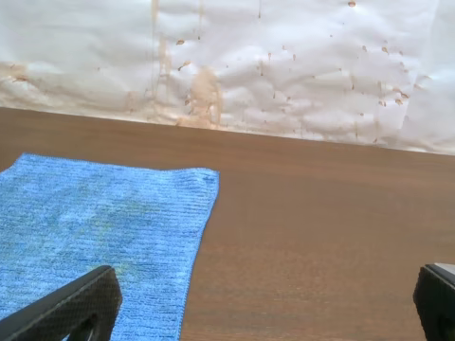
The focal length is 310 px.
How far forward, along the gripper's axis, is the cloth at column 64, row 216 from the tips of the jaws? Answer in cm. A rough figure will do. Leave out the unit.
20
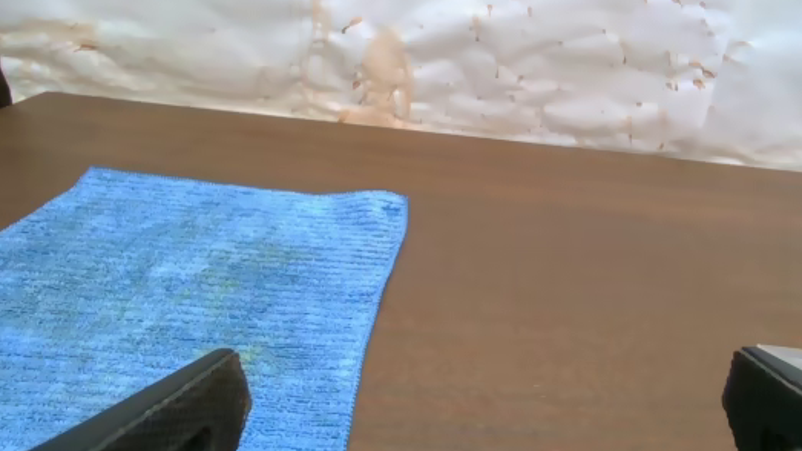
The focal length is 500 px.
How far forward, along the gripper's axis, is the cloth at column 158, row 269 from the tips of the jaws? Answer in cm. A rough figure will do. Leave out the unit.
20
